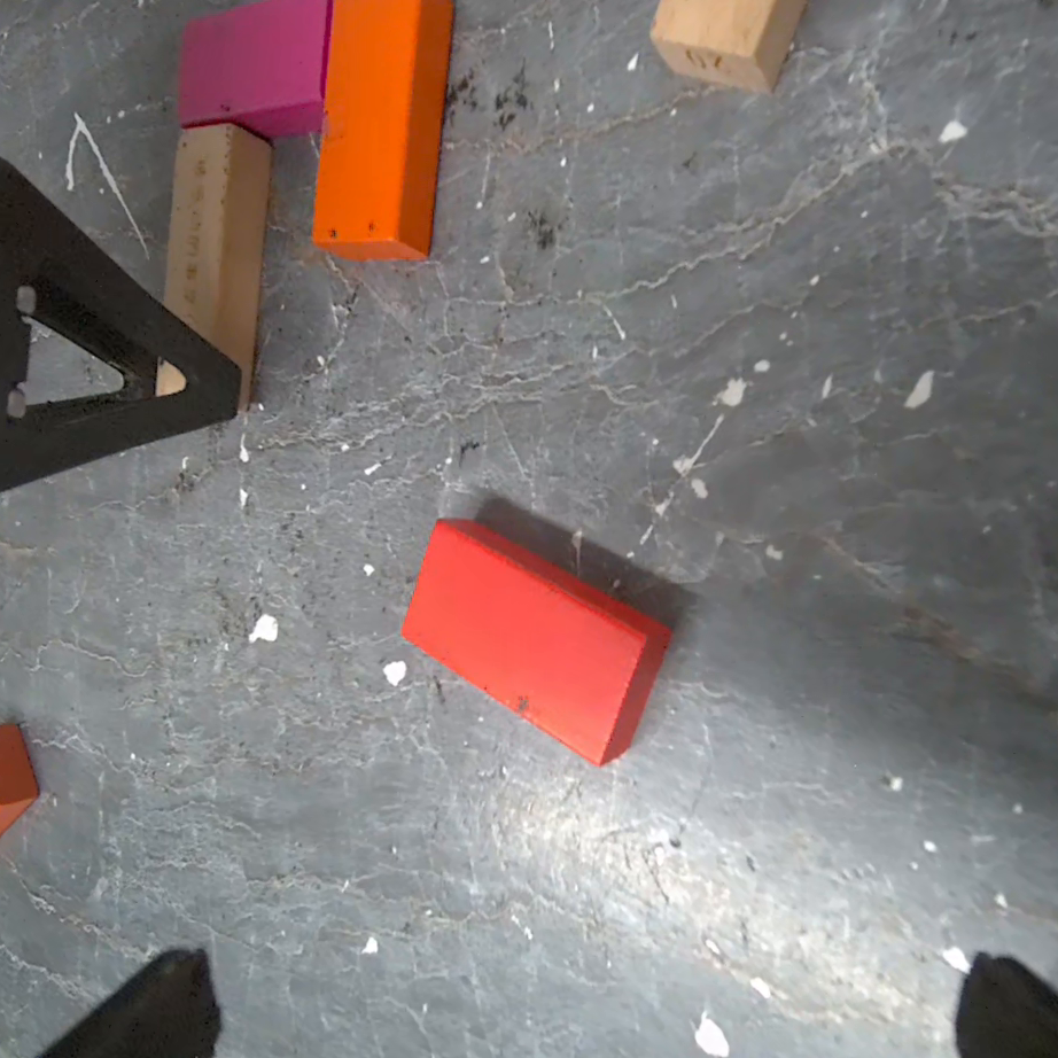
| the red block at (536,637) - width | 32mm |
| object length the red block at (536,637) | 61mm |
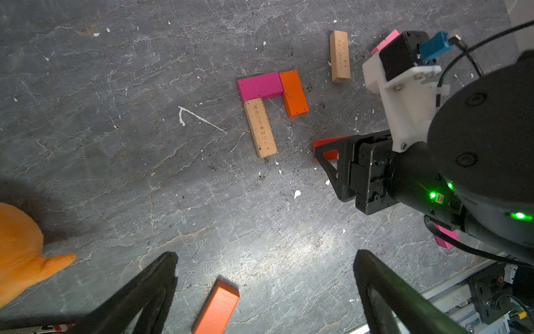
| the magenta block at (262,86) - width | 31mm |
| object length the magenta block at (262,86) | 61mm |
